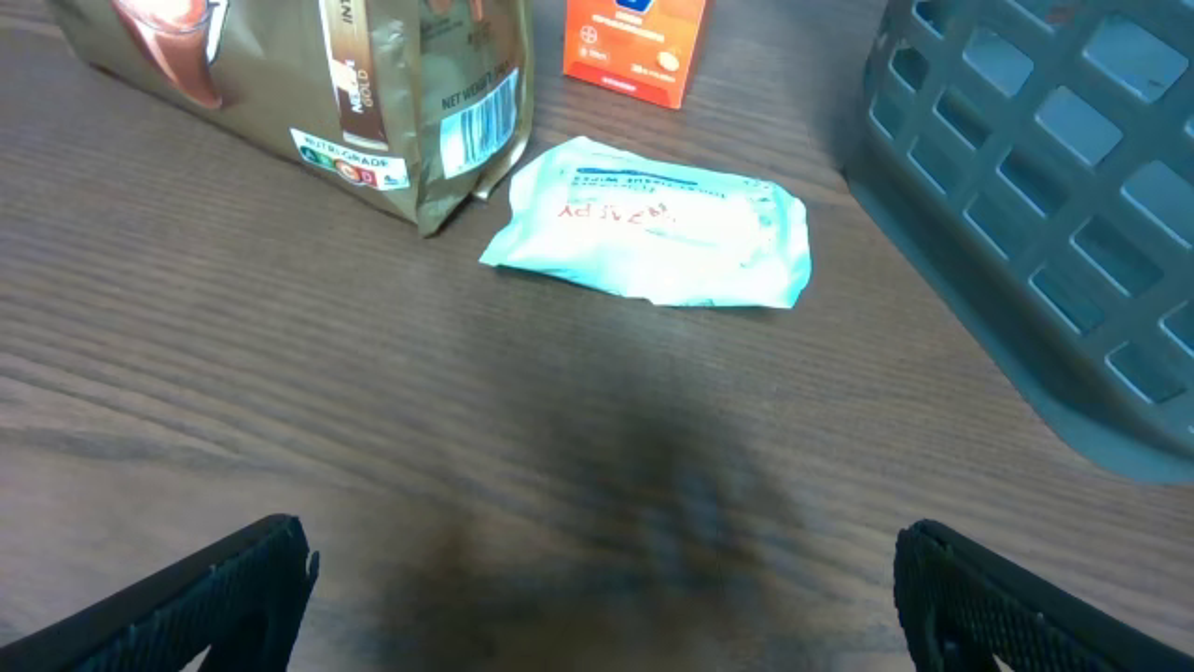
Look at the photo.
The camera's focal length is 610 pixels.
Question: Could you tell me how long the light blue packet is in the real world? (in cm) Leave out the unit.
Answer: 12.6

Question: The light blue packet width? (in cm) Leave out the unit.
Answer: 5.6

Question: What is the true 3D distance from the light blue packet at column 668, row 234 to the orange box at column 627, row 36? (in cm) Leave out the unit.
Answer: 13.0

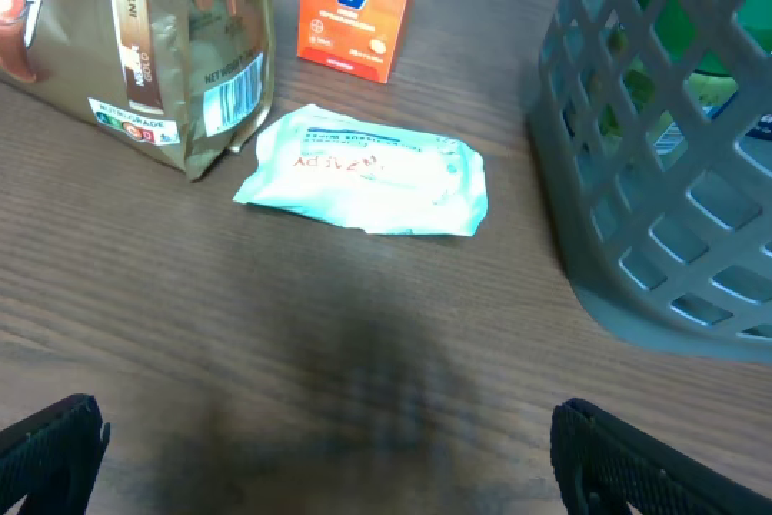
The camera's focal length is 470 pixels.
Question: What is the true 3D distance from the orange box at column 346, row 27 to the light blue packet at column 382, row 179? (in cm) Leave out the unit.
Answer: 13.0

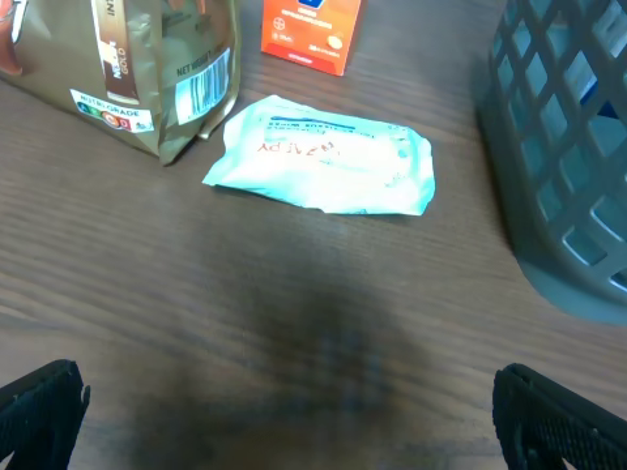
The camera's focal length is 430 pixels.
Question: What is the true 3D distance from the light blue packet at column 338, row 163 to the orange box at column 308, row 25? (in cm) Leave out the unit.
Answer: 13.0

